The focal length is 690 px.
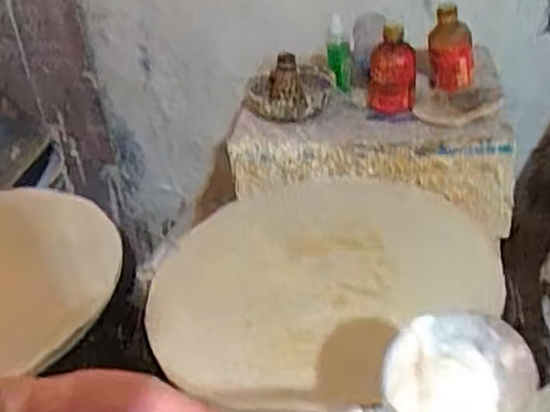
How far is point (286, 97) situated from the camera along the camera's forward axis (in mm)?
1074

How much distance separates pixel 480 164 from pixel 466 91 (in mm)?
122

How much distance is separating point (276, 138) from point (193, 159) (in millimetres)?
890

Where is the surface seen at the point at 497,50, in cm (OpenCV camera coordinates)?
(50.5, -35.4, 153.9)

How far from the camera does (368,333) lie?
669 mm

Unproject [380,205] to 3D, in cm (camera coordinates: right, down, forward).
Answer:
(13.0, -0.1, 84.6)

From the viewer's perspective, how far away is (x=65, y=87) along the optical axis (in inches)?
70.73

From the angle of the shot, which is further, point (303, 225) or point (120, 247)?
point (120, 247)

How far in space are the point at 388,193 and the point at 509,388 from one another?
17.80 inches

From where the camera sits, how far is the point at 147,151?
1.924 metres

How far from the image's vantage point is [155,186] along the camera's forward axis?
1.961 m

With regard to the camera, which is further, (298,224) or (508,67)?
(508,67)

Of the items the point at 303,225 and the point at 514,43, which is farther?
the point at 514,43

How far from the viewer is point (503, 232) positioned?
1060 millimetres

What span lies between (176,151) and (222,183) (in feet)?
0.500

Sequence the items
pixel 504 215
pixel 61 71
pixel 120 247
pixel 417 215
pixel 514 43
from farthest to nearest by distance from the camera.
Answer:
pixel 61 71
pixel 514 43
pixel 504 215
pixel 120 247
pixel 417 215

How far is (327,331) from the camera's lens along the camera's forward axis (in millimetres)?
686

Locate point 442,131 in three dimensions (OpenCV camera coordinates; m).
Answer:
(0.249, -0.111, 1.016)

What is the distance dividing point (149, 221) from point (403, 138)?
1.141 m

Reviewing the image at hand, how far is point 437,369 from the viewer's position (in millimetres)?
448

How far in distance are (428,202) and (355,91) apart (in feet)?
1.309

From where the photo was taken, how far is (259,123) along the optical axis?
3.650 ft

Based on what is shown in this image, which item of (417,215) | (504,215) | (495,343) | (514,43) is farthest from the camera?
(514,43)
